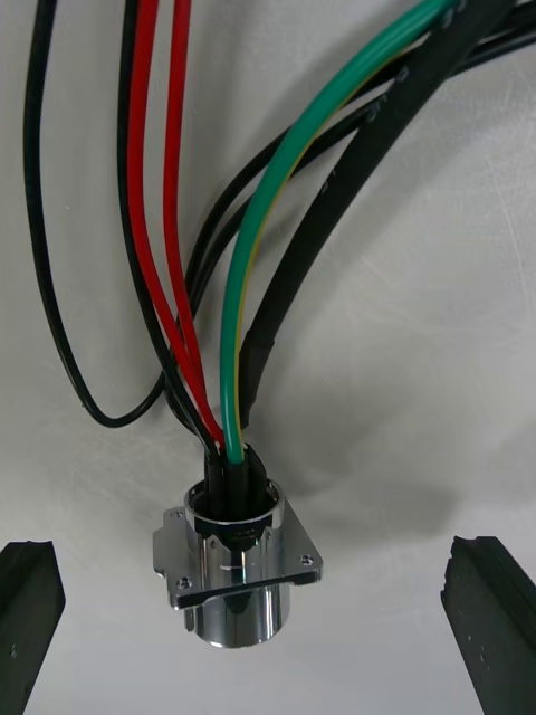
Relative to the camera, the spot at pixel column 79, row 391 is deeper than the spot at pixel column 28, row 199 by 2.3 centimetres.
Relative to the camera, the spot at pixel column 183, row 534 is deeper than the spot at pixel column 231, row 307 by 2.5 centimetres.
The spot at pixel column 209, row 295 appears at a camera distance of 8.3 centimetres.
Along the camera's viewing axis, the spot at pixel column 92, row 162 is 7.5 centimetres out.
Looking through the camera, the spot at pixel column 238, row 382 is about 8.2 centimetres away.
distance from the spot at pixel column 79, row 391 to the spot at pixel column 28, row 199 is roughly 4.2 centimetres
